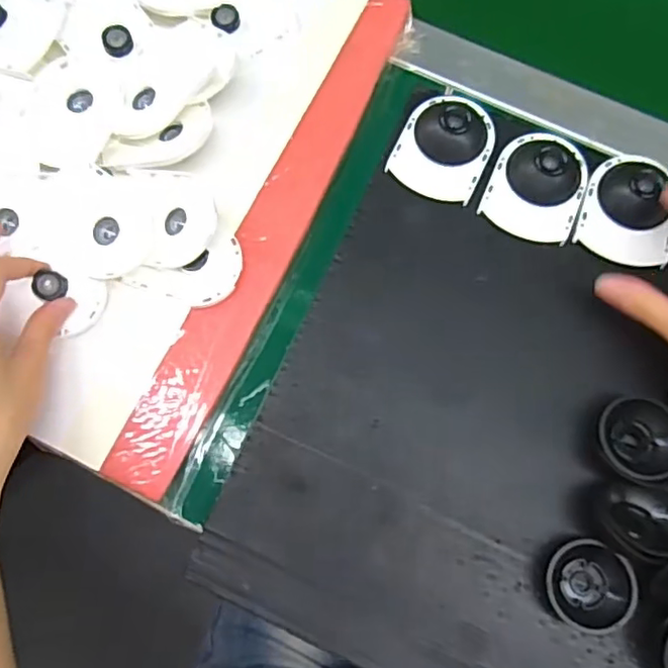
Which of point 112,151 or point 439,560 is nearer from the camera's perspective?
point 439,560

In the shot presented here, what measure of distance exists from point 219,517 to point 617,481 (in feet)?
0.77

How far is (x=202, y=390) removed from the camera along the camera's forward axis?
36.9 cm

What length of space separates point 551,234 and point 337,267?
142 mm

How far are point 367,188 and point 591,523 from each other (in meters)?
0.25

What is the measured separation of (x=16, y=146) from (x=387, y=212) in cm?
24.4

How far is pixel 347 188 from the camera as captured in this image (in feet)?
1.35

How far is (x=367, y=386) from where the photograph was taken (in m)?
0.38

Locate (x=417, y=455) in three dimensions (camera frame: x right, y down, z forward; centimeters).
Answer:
(5.1, 7.5, 36.6)

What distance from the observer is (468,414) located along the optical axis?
37.1cm

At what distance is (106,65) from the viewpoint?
396 millimetres

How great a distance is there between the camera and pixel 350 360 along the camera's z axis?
14.92 inches

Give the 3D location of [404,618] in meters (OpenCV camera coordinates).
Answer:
(0.040, 0.162, 0.335)

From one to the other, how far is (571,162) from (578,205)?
0.03m

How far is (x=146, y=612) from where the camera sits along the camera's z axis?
1.02 meters

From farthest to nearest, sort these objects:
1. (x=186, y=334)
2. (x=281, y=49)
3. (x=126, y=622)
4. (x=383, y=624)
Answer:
(x=126, y=622), (x=281, y=49), (x=186, y=334), (x=383, y=624)

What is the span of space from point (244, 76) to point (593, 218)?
0.25m

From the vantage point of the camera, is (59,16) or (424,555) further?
(59,16)

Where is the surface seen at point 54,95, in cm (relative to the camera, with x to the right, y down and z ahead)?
(-18.2, -15.4, 38.6)

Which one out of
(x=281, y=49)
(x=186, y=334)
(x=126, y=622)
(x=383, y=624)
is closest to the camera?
(x=383, y=624)

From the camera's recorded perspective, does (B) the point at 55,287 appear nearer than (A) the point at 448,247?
Yes

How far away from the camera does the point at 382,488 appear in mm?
360

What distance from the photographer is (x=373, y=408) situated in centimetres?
37.2
